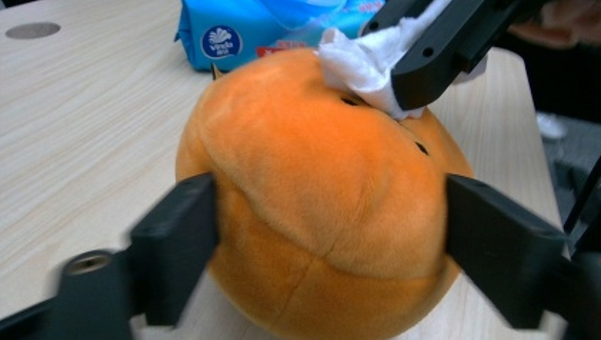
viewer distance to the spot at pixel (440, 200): 0.08 m.
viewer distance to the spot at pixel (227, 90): 0.09 m.
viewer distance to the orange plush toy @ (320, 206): 0.07 m.
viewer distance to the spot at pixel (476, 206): 0.07 m.
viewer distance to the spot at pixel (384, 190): 0.08 m.
